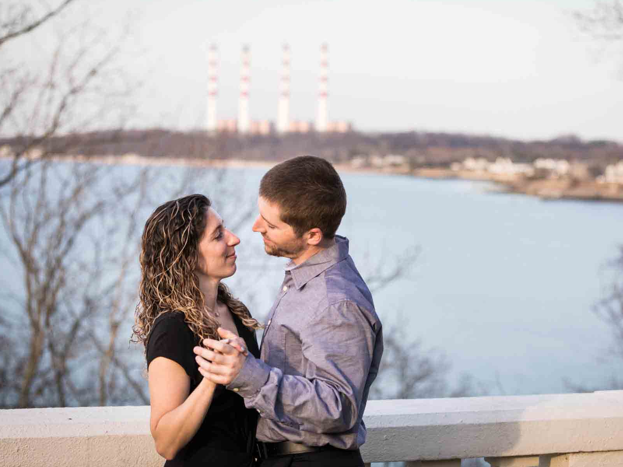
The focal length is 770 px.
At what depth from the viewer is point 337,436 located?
2143 mm

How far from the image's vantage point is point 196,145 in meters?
20.8

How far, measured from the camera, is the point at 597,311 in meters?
29.3

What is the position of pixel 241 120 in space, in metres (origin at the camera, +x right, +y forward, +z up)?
(-2.96, 32.62, 4.82)

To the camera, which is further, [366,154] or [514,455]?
[366,154]

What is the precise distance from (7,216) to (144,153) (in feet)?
14.2

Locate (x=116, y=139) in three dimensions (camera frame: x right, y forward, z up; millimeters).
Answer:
(-4292, 17021, 2085)

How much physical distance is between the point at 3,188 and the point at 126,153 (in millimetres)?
3198

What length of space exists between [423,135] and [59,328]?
29708 millimetres

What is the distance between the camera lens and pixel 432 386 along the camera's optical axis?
73.4ft

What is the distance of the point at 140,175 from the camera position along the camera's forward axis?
19501mm

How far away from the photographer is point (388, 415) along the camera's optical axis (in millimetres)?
2543

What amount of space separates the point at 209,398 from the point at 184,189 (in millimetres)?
18046

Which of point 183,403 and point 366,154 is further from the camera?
point 366,154

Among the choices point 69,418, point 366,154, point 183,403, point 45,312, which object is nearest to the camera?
point 183,403

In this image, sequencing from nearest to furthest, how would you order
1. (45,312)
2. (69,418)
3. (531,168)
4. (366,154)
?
(69,418)
(45,312)
(366,154)
(531,168)

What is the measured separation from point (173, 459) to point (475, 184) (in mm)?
53482

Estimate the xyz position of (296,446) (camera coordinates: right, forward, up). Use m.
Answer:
(-0.04, 2.18, -0.60)

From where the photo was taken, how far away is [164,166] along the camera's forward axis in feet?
68.0

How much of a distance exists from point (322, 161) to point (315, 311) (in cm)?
42

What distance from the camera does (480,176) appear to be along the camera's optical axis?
50911 mm

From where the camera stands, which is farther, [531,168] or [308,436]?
[531,168]

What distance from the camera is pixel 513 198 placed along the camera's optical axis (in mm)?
73230
